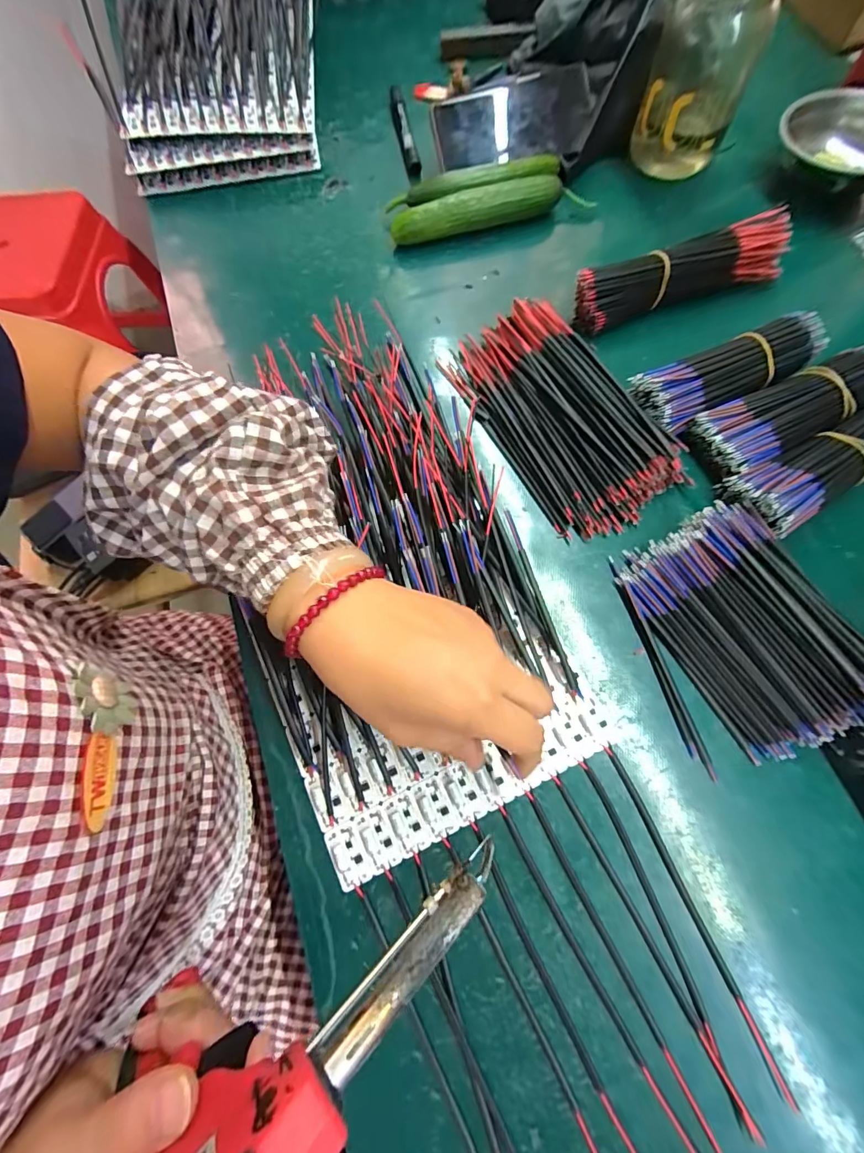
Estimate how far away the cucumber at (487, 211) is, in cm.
42.9
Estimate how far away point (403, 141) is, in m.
0.47
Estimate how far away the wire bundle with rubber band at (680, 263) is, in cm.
38.4
